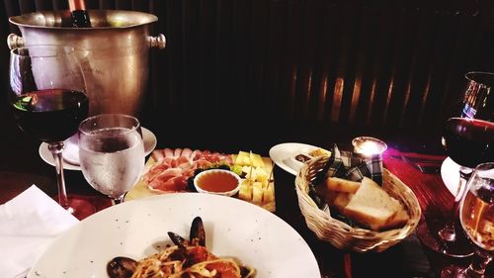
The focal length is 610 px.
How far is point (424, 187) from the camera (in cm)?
99.9
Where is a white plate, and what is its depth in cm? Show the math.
Pixel: (74, 163)
Opposite edges: (42, 159), (156, 140)
Size in the image = √((156 - 42)² + (159 - 140)²) = 116 px
Actual size ≈ 20.3 cm
Depth = focal length × actual size / size in the image = 610 × 20.3 / 116 = 106.8 cm
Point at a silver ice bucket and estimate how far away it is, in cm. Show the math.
Pixel: (102, 51)
Opposite edges: (9, 18), (147, 77)
Size in the image = √((147 - 9)² + (77 - 18)²) = 150 px
Actual size ≈ 25.8 cm
Depth = focal length × actual size / size in the image = 610 × 25.8 / 150 = 104.9 cm
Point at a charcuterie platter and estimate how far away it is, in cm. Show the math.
Pixel: (198, 161)
Opposite edges: (144, 171), (273, 179)
Size in the image = √((273 - 144)² + (179 - 171)²) = 129 px
Actual size ≈ 21.9 cm
Depth = focal length × actual size / size in the image = 610 × 21.9 / 129 = 103.6 cm
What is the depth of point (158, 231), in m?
0.840
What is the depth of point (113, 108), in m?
1.083
